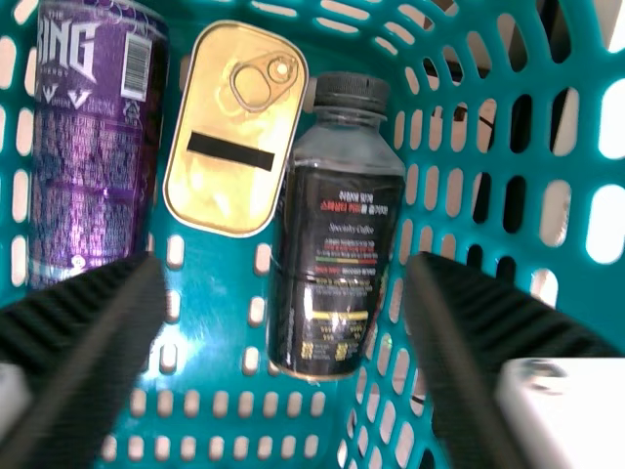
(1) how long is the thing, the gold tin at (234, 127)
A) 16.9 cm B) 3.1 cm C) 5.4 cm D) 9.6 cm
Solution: D) 9.6 cm
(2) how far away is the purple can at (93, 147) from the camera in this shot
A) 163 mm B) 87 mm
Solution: A) 163 mm
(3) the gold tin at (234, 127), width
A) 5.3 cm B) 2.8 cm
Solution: A) 5.3 cm
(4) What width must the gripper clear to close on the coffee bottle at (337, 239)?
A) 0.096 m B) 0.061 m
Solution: B) 0.061 m
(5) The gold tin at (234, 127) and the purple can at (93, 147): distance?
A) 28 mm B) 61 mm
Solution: B) 61 mm
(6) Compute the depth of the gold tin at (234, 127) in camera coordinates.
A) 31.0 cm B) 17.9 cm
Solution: B) 17.9 cm
